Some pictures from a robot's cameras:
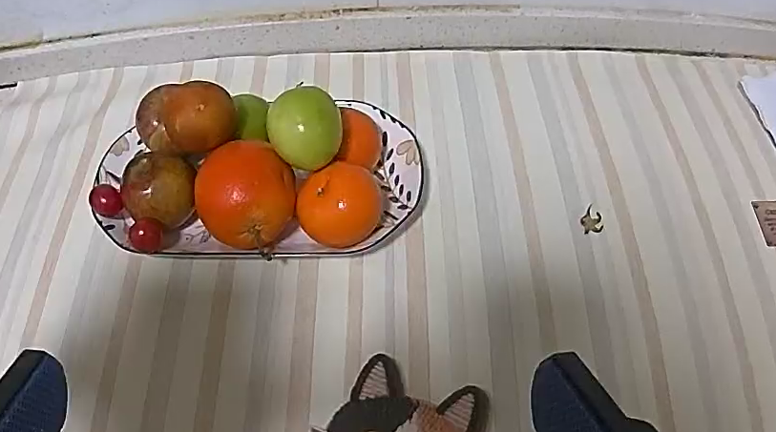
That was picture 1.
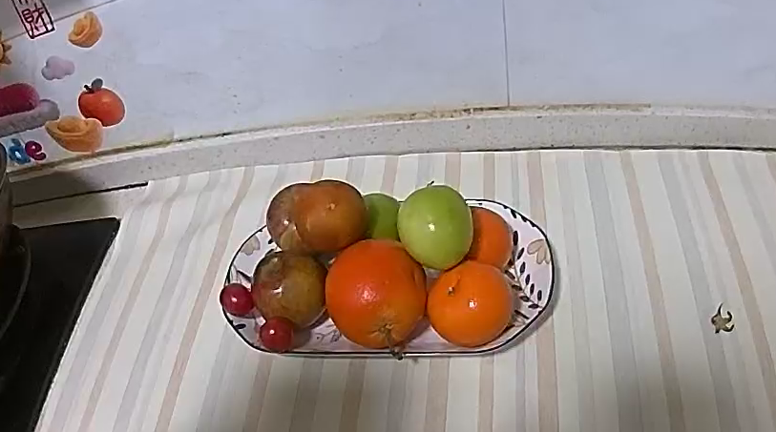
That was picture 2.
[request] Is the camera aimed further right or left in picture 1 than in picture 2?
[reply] Right.
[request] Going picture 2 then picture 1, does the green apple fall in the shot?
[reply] No.
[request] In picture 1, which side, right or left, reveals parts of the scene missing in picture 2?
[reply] Right.
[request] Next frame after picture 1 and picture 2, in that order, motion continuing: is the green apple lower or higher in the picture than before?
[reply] Lower.
